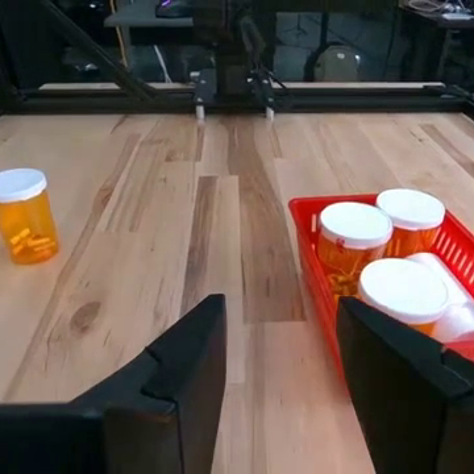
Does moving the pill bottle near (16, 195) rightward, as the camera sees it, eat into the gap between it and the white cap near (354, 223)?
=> Yes
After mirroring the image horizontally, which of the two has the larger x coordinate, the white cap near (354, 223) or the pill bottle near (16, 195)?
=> The pill bottle
